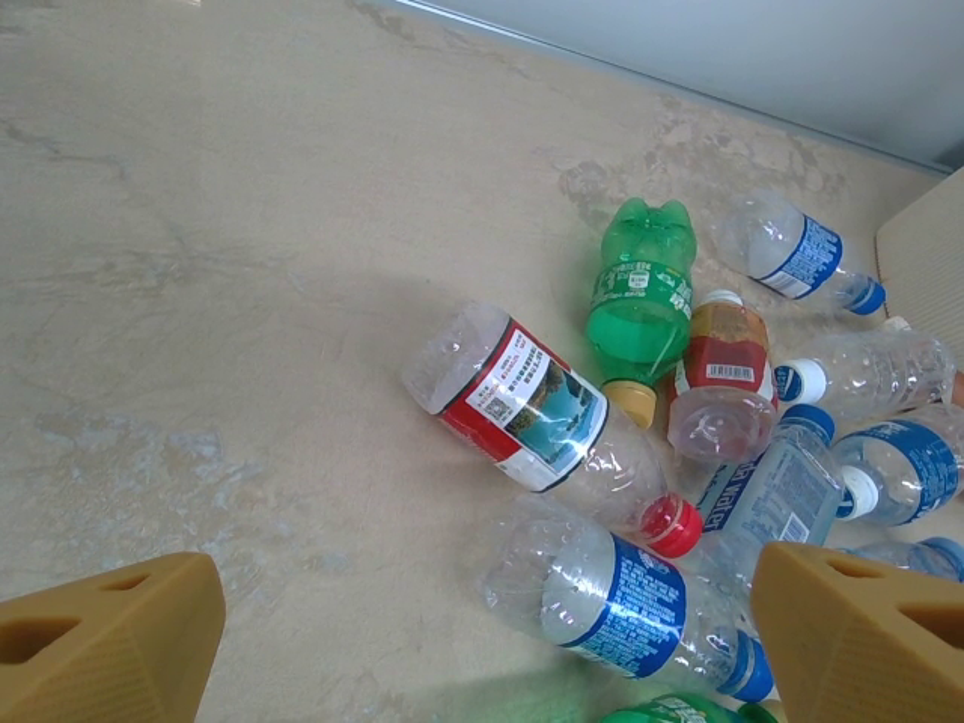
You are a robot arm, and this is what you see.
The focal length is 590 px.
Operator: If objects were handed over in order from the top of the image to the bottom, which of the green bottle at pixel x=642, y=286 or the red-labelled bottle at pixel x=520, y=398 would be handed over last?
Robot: the red-labelled bottle
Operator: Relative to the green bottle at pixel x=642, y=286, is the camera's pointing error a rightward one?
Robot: no
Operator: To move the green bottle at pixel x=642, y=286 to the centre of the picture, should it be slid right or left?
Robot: left
